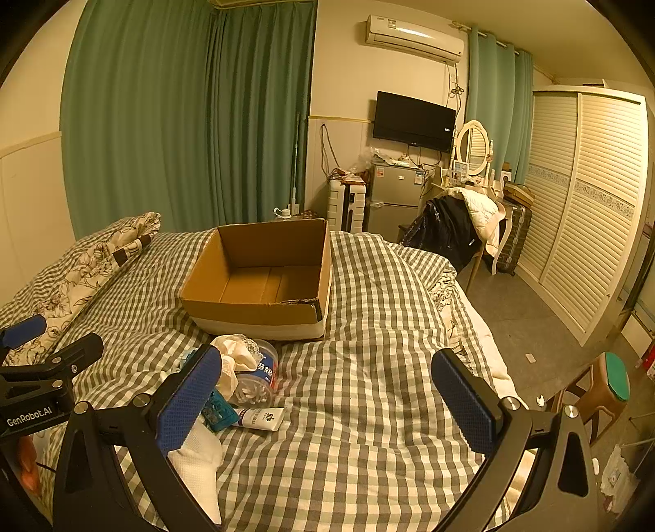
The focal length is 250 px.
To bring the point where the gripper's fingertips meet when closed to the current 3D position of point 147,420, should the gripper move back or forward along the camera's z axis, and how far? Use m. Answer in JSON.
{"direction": "back", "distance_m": 0.078}

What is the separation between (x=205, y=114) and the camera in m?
1.75

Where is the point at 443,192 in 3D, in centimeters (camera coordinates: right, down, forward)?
(65.2, -45.9, 126.0)

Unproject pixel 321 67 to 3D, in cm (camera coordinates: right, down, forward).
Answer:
(-5.5, -178.7, 164.1)

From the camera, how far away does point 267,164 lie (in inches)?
82.67

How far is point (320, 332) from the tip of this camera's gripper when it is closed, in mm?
249

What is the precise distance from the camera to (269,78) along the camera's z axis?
1.67m

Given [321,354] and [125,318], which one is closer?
[321,354]

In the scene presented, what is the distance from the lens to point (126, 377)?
0.24 meters

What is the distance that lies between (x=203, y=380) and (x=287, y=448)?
16.2cm

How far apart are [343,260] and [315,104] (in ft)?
6.42

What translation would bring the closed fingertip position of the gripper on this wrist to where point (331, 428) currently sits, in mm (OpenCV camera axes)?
(3, 120, 93)

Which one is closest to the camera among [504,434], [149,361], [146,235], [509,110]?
[504,434]

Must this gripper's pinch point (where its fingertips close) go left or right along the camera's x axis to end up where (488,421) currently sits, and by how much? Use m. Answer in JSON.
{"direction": "right", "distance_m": 0.048}

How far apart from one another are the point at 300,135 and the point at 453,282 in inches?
76.07

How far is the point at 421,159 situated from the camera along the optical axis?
78.46 inches

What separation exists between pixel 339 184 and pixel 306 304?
1594 millimetres

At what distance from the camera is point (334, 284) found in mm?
478

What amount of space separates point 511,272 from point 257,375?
2.64 m

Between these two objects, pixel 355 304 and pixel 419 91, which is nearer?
pixel 355 304

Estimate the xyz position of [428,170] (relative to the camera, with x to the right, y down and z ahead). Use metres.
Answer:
(0.914, -0.937, 2.013)

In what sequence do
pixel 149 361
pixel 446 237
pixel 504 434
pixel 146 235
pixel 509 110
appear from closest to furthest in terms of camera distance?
pixel 504 434, pixel 149 361, pixel 146 235, pixel 446 237, pixel 509 110

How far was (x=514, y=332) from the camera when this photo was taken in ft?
4.54

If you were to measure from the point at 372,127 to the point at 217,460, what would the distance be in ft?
7.52

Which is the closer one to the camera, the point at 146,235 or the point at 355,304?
the point at 355,304

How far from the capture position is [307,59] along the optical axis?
158.7cm

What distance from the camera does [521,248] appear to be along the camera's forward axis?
1.93m
